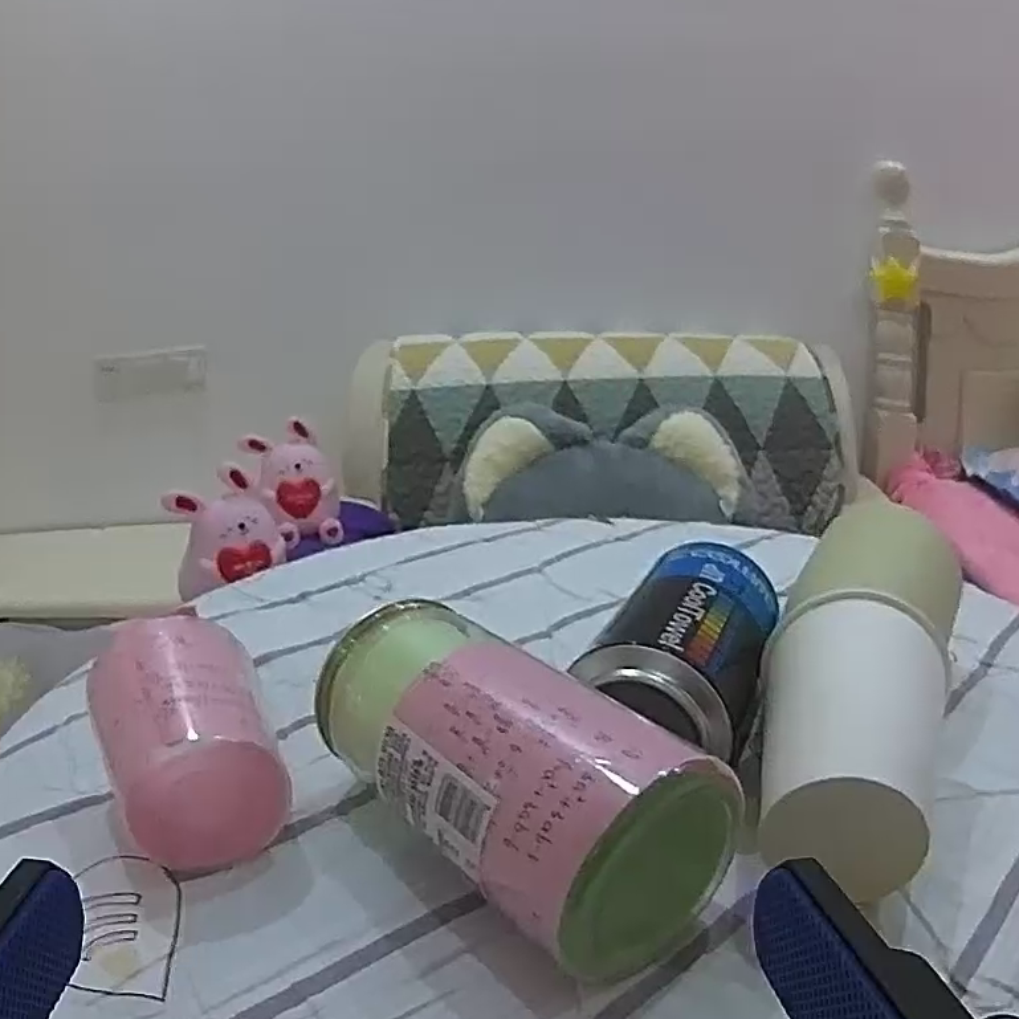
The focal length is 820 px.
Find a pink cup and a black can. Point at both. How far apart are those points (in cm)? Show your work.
Pink cup: at (199, 773), depth ~ 23.5 cm
Black can: at (684, 647), depth ~ 25.3 cm
Offset across the image ~ 15.5 cm
Depth offset = 25.3 - 23.5 = 1.8 cm
Straight-line distance = sqrt(offset across the image**2 + depth offset**2) = sqrt(15.5**2 + 1.8**2) = 15.6 cm
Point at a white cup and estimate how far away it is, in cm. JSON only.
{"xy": [854, 695], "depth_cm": 21.9}
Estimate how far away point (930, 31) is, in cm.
85.5
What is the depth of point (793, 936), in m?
0.095
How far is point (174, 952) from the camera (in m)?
0.217
